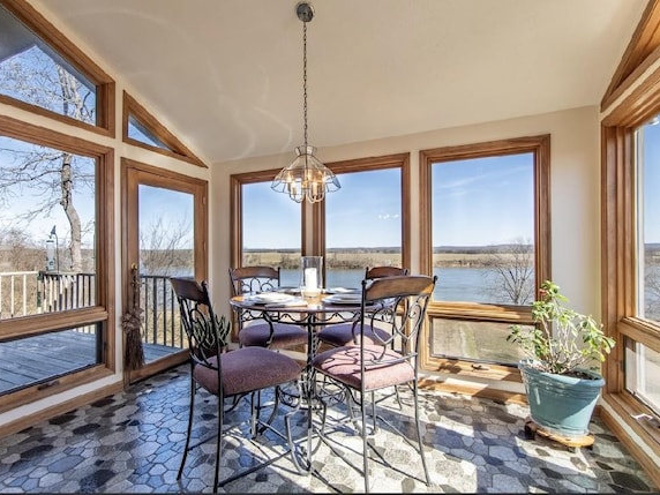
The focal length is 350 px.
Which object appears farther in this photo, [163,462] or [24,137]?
[24,137]

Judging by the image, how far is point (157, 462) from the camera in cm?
199

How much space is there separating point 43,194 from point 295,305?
7.11ft

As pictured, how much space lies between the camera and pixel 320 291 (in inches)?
102

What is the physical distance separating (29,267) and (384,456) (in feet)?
9.08

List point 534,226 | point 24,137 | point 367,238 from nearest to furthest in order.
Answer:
point 24,137
point 534,226
point 367,238

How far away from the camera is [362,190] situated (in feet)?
11.7

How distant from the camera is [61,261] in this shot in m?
2.70

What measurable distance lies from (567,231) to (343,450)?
2.27 meters

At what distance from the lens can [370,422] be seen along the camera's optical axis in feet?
8.13

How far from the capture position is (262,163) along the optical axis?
12.8 feet

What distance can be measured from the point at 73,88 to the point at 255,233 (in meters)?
2.10

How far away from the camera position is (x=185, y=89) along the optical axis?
122 inches

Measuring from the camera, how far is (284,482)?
1840 millimetres

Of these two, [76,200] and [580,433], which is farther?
[76,200]

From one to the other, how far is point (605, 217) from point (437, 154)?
1310 millimetres

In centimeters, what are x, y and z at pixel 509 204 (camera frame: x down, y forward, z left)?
(-36, 303, -150)

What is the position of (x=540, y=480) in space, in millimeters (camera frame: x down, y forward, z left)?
(1228, 1909, -1107)

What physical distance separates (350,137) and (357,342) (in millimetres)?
1958

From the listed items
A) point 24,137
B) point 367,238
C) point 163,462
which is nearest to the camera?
point 163,462

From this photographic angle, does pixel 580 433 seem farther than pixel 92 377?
No

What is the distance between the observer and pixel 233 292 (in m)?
3.29

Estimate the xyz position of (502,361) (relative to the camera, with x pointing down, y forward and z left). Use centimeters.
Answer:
(96, 303, -144)
